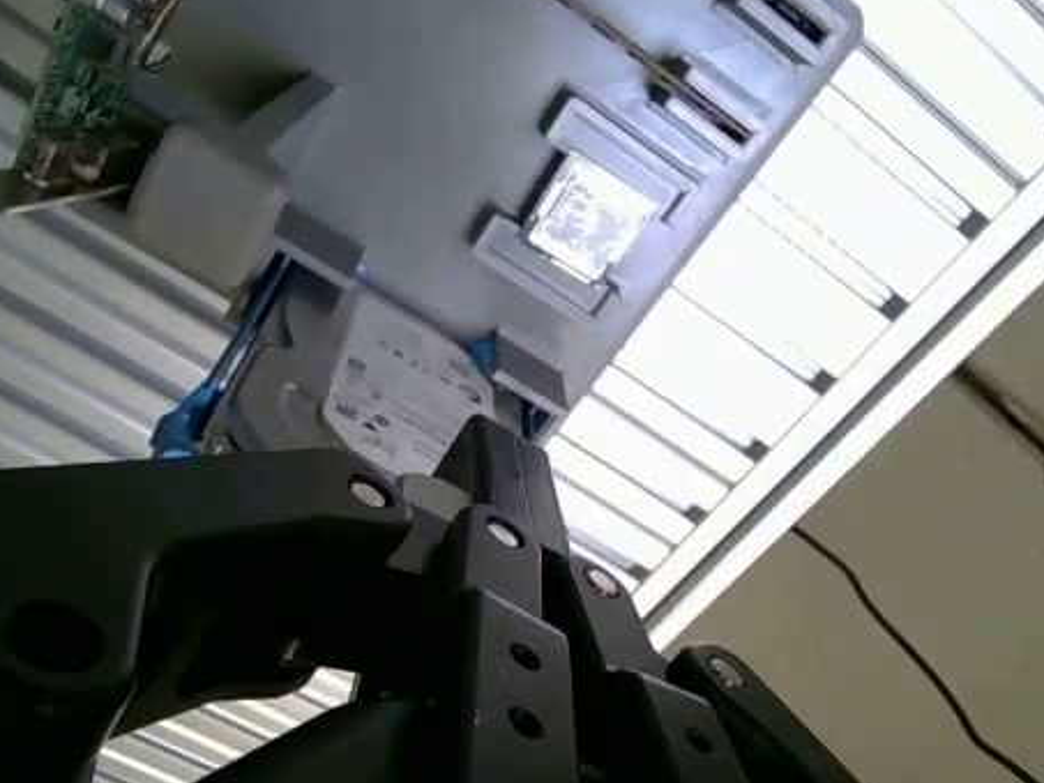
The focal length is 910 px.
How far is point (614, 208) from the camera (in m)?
0.326
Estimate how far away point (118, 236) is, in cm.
34.7
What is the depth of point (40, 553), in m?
0.076
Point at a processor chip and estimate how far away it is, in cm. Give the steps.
Location: (588, 219)
Edges: (561, 264), (616, 176)
Span in pixels = √((616 - 561)² + (264 - 176)²) = 104 px
Real span ≈ 3.6 cm
Distance = focal length · real span / span in pixels = 910 · 3.6 / 104 = 31.5 cm
